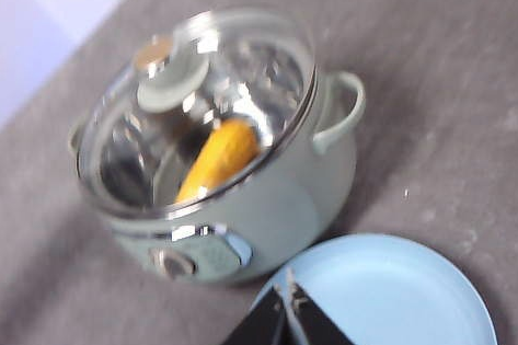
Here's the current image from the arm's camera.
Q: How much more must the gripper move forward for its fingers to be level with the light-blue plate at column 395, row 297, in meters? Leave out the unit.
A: 0.235
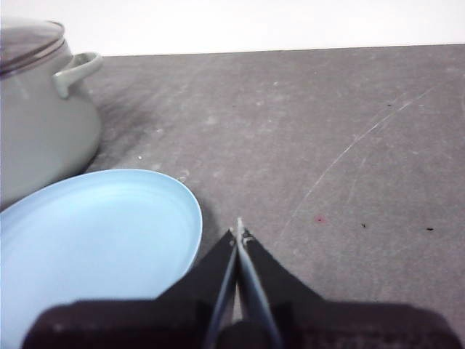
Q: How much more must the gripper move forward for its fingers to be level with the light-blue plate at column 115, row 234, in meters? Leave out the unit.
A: 0.142
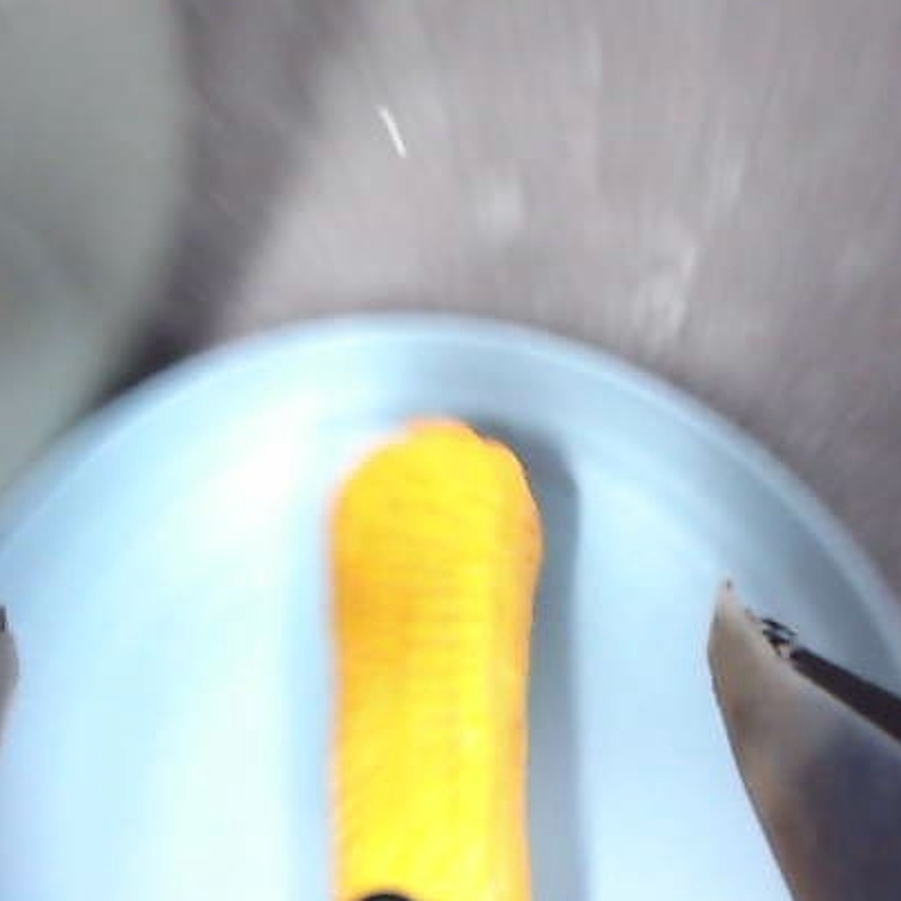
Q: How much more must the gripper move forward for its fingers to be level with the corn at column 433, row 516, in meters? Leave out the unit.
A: 0.048
